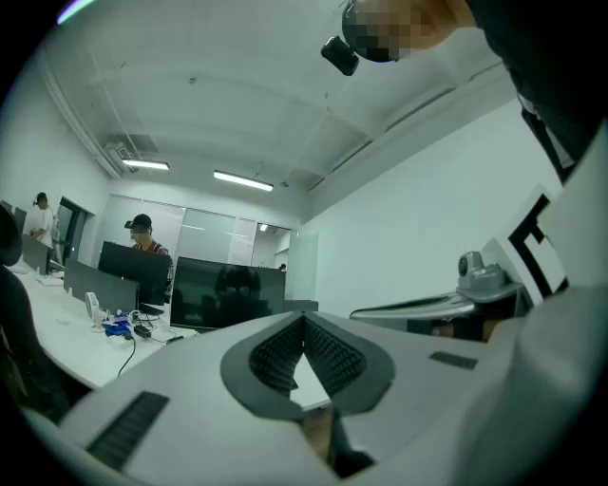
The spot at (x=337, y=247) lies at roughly 7 feet from the camera.
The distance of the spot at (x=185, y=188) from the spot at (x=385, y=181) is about 12 feet.
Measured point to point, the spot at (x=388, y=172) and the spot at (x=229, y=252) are 10 feet apart.
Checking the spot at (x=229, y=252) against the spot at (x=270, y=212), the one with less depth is the spot at (x=229, y=252).
